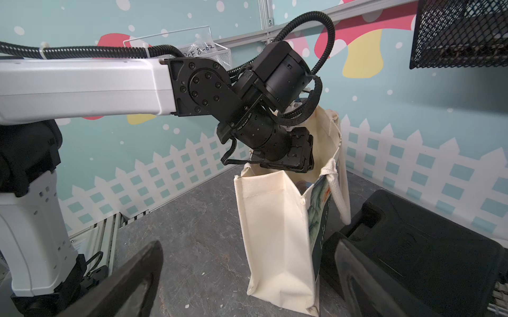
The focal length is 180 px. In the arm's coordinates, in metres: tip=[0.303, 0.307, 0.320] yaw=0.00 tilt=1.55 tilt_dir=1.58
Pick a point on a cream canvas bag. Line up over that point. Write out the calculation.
Cream canvas bag: at (274, 233)
Going straight down, the gripper lands: below the image
Offset right in the image: about 0.011 m
Offset up in the image: about 0.115 m
Image right, in the arm's axes = (cos(yaw), sin(yaw)) = (cos(0.00), sin(0.00)) = (1.000, 0.000)
Image up, in the arm's axes = (-sin(yaw), cos(yaw)) = (0.000, 1.000)
Move = offset right * image right + offset up * image up = 0.011 * (1.000, 0.000) + 0.115 * (0.000, 1.000) = (0.011, 0.115) m
New position = tip + move = (0.303, 0.307) + (0.011, 0.115) = (0.314, 0.422) m
Distance to move = sqrt(0.011^2 + 0.115^2) = 0.116 m
Already lined up (within 0.02 m)? 0.116 >= 0.02, so no
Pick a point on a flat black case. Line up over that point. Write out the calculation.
Flat black case: at (412, 246)
Going straight down, the gripper lands: below the image
Offset right in the image: about 0.240 m
Offset up in the image: about 0.144 m
Image right, in the arm's axes = (cos(yaw), sin(yaw)) = (cos(0.00), sin(0.00)) = (1.000, 0.000)
Image up, in the arm's axes = (-sin(yaw), cos(yaw)) = (0.000, 1.000)
Move = offset right * image right + offset up * image up = 0.240 * (1.000, 0.000) + 0.144 * (0.000, 1.000) = (0.240, 0.144) m
New position = tip + move = (0.303, 0.307) + (0.240, 0.144) = (0.543, 0.451) m
Distance to move = sqrt(0.240^2 + 0.144^2) = 0.280 m
Already lined up (within 0.02 m)? 0.280 >= 0.02, so no
